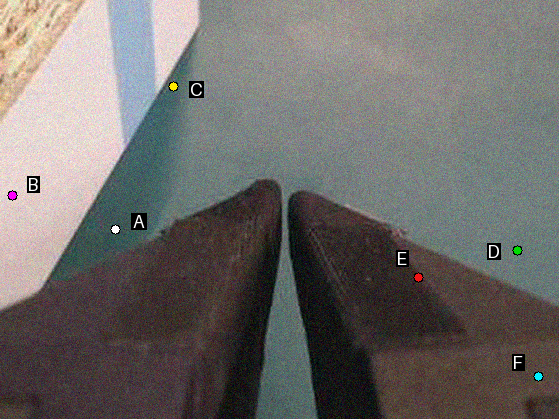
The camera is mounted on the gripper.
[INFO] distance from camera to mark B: 0.172 m
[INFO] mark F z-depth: 0.076 m
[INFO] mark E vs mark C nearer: mark E
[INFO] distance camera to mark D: 0.212 m
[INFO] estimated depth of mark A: 0.209 m
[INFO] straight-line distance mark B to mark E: 0.093 m
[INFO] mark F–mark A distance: 0.143 m
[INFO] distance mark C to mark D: 0.084 m
